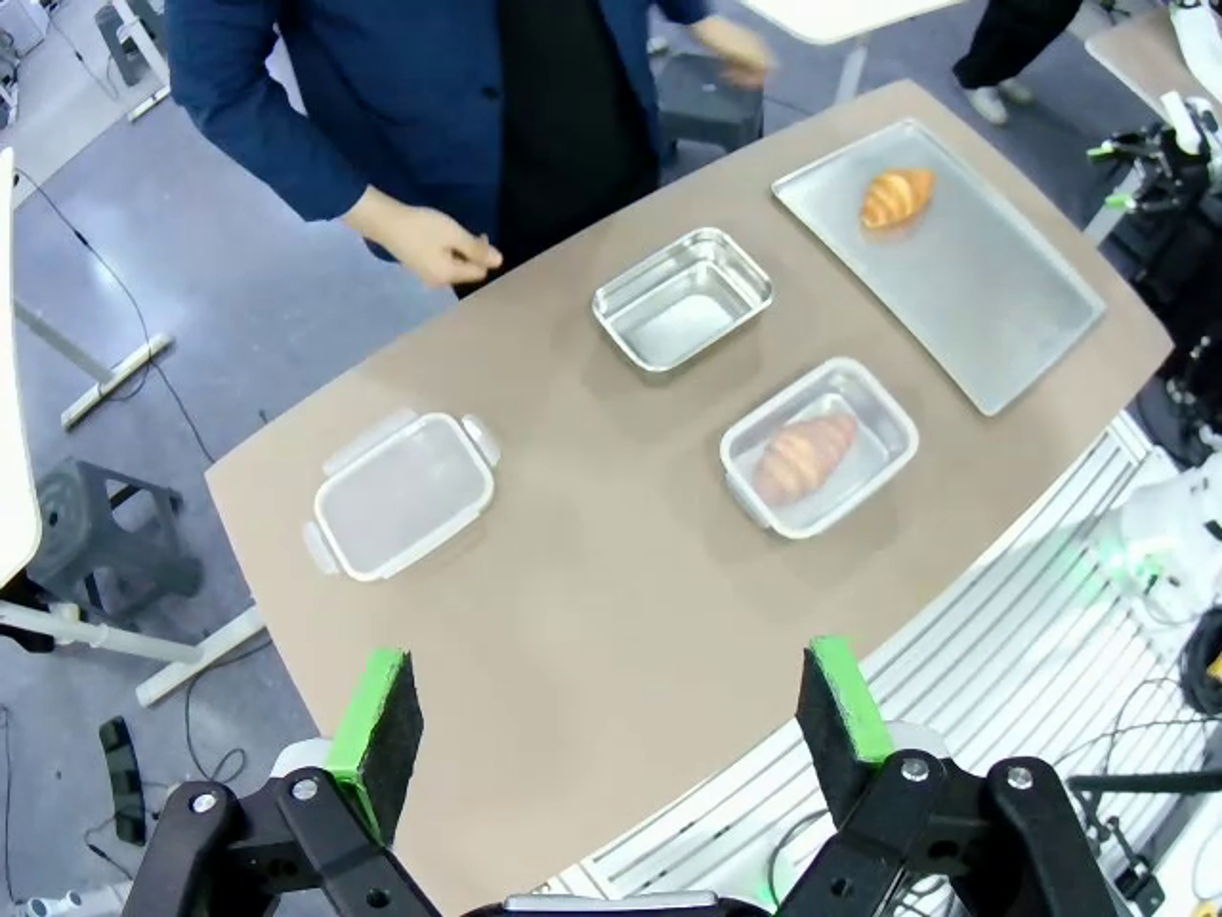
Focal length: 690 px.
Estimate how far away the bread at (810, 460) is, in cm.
73.2
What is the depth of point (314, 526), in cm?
71.6
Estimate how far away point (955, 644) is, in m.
0.78
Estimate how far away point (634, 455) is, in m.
0.73
